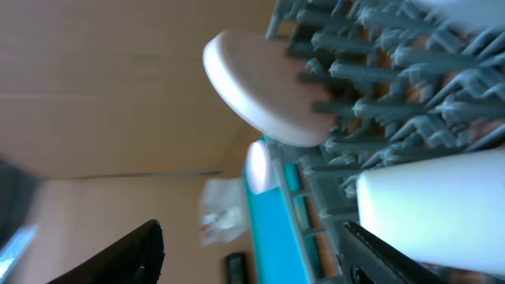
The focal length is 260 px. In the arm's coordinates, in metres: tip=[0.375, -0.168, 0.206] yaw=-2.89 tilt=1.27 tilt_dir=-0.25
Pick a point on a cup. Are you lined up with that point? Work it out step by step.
Cup: at (434, 213)
Spot straight below the gripper: (477, 210)
Offset right in the image ≈ -0.017 m
Offset up in the image ≈ -0.005 m
Image right, in the arm's axes = (cos(yaw), sin(yaw)) = (cos(-2.89), sin(-2.89)) = (-0.969, -0.249)
Image up, in the arm's axes = (-sin(yaw), cos(yaw)) = (0.249, -0.969)
Move = offset right * image right + offset up * image up = -0.017 * (-0.969, -0.249) + (-0.005) * (0.249, -0.969) = (0.015, 0.009) m
New position = tip + move = (0.375, -0.168) + (0.015, 0.009) = (0.390, -0.159) m
Distance to move = sqrt(0.015^2 + 0.009^2) = 0.017 m
Lined up (within 0.02 m)? 0.017 < 0.02, so yes
